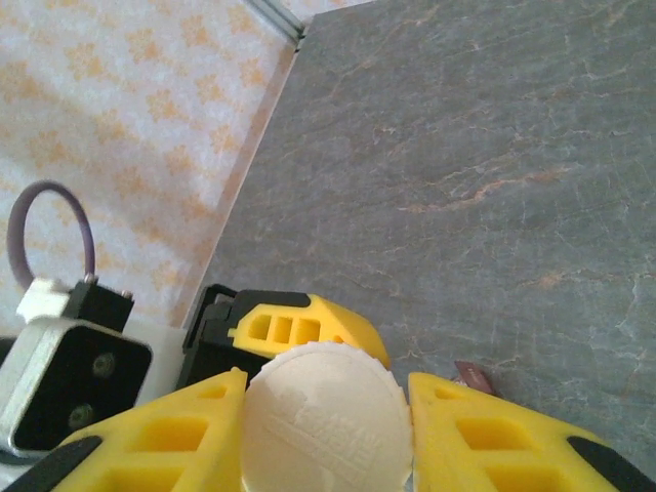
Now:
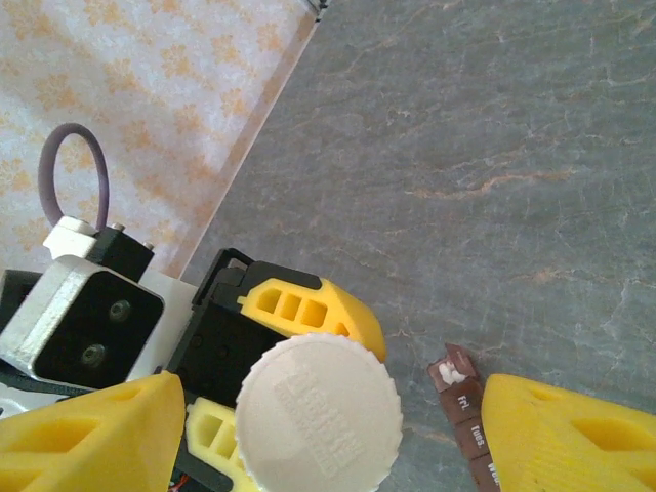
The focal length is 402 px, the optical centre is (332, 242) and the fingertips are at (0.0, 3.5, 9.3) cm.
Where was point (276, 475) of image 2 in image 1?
out of view
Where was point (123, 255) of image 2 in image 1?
[100, 308]
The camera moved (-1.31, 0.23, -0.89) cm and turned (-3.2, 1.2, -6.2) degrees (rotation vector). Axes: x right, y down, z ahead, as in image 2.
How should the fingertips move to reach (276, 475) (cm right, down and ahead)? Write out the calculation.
Same point in image 1: out of view, so can't triangulate
Depth ≈ 9.1 cm
Right of the camera = (x − centre x) × depth / focal length = (276 − 332) × 9.1 / 402 = -1.3 cm
Down from the camera = (y − centre y) × depth / focal length = (475 − 242) × 9.1 / 402 = 5.3 cm
Offset = (right, down, depth) − fingertips = (-1.3, 5.3, 9.1) − (0.0, 3.5, 9.3) = (-1.3, 1.8, -0.2) cm
Between the fingers? maybe
